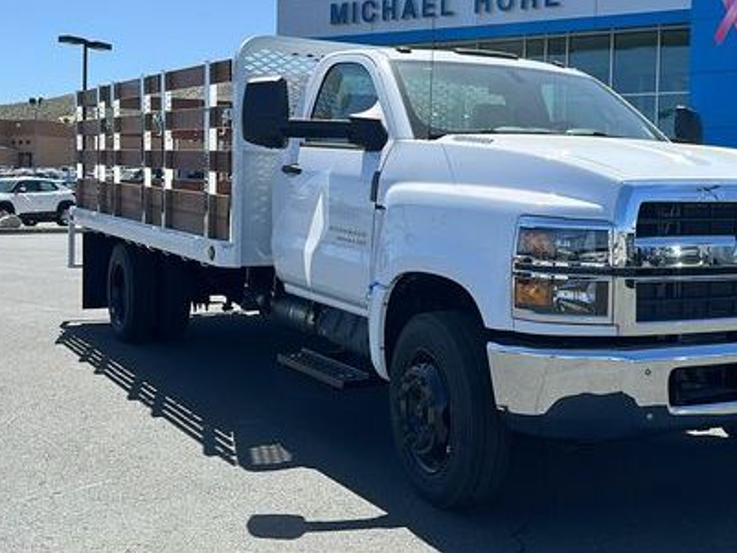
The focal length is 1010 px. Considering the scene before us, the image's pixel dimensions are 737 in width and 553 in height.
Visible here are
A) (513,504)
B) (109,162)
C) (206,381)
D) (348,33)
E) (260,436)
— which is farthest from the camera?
(348,33)

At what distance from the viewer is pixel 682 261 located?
401 cm

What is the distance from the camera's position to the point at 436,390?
4.50 meters

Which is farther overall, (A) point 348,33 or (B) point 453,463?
(A) point 348,33

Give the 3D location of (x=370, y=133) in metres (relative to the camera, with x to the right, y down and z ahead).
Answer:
(0.01, -0.73, 5.12)

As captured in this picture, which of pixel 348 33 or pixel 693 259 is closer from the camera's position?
pixel 693 259

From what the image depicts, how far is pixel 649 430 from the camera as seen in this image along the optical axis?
3.97 meters

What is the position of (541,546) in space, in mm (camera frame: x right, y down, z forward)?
(715, 1116, 4193)

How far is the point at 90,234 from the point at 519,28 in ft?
68.3

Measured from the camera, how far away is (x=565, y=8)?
27390 mm

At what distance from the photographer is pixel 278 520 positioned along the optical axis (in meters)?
4.51

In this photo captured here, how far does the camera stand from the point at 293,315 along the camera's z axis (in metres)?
6.38

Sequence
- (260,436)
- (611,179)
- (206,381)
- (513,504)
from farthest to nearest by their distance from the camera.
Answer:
(206,381) → (260,436) → (513,504) → (611,179)

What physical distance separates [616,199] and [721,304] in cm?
68

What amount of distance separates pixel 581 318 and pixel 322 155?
2.34 meters

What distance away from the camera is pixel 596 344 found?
400 centimetres

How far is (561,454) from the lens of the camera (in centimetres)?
560

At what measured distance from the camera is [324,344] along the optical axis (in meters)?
6.73

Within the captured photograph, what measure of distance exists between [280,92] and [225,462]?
6.44 feet

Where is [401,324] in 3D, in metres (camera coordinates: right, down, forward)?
(0.17, 0.24, 5.03)

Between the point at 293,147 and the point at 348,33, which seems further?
the point at 348,33

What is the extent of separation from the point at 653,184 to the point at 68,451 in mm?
3490

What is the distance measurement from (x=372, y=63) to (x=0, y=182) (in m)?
26.3
